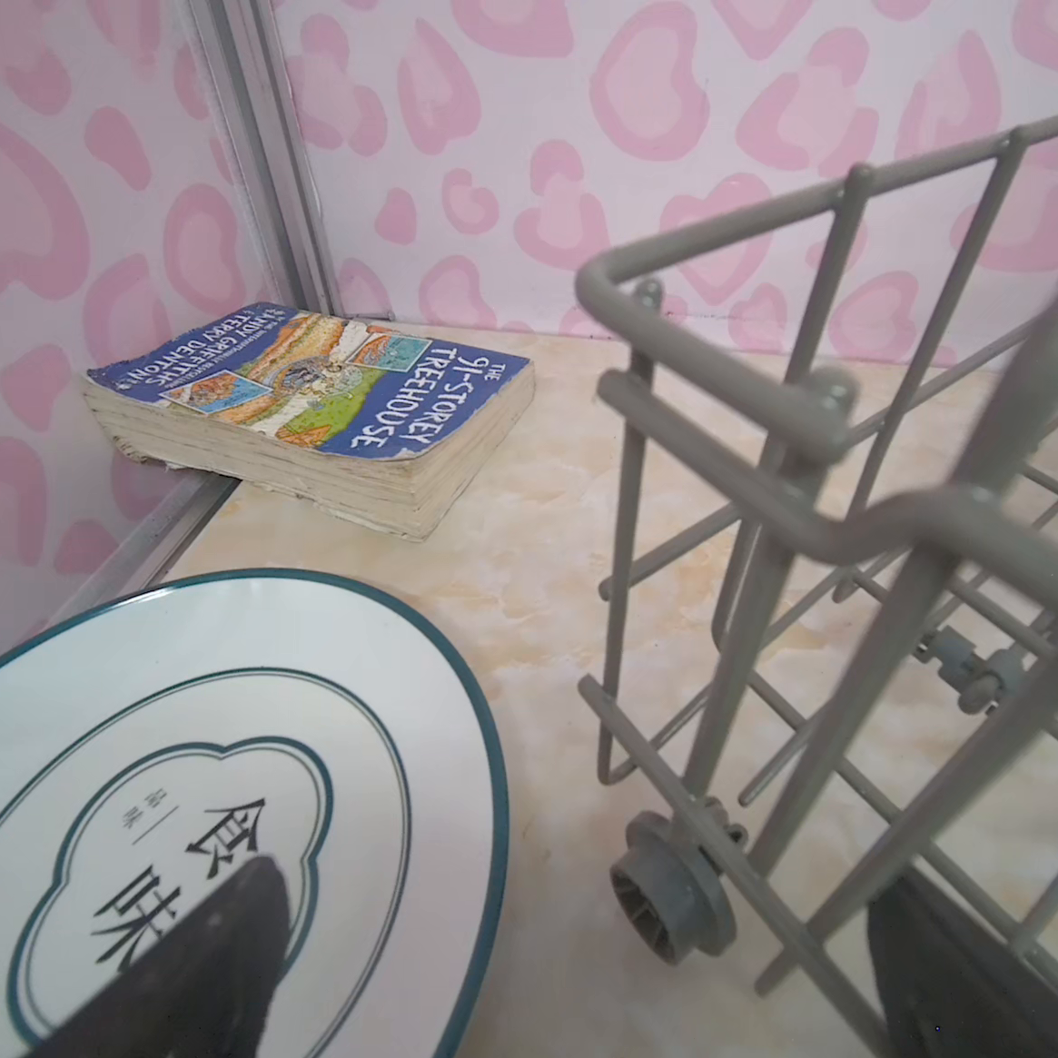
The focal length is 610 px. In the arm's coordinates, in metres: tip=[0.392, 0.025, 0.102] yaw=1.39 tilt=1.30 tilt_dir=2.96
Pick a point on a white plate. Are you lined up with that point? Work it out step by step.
White plate: pixel (246, 713)
Spot straight below the gripper: (560, 1044)
Gap right in the picture ≈ -0.114 m
Gap up in the picture ≈ 0.091 m
Picture right, in the arm's axes = (cos(yaw), sin(yaw)) = (cos(1.39), sin(1.39)) = (0.180, 0.984)
Picture up, in the arm's axes = (-sin(yaw), cos(yaw)) = (-0.984, 0.180)
Move = gap right × picture right + gap up × picture up = -0.114 × (0.180, 0.984) + 0.091 × (-0.984, 0.180) = (-0.110, -0.096) m
Goal = tip + move = (0.392, 0.025) + (-0.110, -0.096) = (0.282, -0.071) m
Length of the move = √((-0.110)² + (-0.096)²) = 0.146 m
Lined up (within 0.02 m)? 0.146 ≥ 0.02, so no
